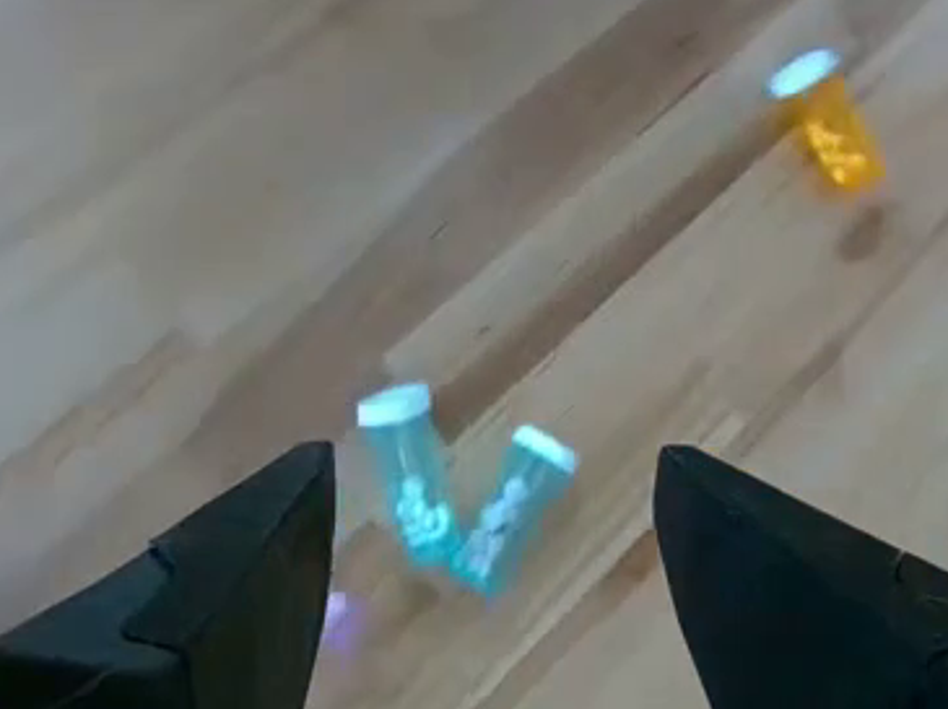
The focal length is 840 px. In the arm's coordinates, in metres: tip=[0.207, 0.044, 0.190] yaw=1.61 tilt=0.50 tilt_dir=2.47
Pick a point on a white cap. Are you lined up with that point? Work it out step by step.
White cap: at (396, 406)
Going straight down, the gripper lands at: (268, 405)
Error right in the image ~ 0.049 m
Error up in the image ~ -0.001 m
Image right, in the arm's axes = (cos(yaw), sin(yaw)) = (cos(1.61), sin(1.61)) = (-0.039, 0.999)
Image up, in the arm's axes = (-sin(yaw), cos(yaw)) = (-0.999, -0.039)
Move = error right * image right + error up * image up = 0.049 * (-0.039, 0.999) + (-0.001) * (-0.999, -0.039) = (-0.001, 0.049) m
New position = tip + move = (0.207, 0.044) + (-0.001, 0.049) = (0.206, 0.093) m
Distance to move = sqrt((-0.001)**2 + 0.049**2) = 0.049 m
Lined up (within 0.02 m)? 0.049 >= 0.02, so no
